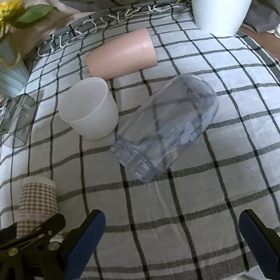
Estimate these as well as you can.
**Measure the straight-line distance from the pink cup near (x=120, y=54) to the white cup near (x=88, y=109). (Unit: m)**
0.116 m

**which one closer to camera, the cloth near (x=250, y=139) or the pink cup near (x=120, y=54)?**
The cloth

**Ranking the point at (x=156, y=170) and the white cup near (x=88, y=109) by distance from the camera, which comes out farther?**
The white cup near (x=88, y=109)

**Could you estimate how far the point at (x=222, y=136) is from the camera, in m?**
0.199 m

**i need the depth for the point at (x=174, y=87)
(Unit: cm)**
17.1 cm

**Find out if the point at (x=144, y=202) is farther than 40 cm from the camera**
No

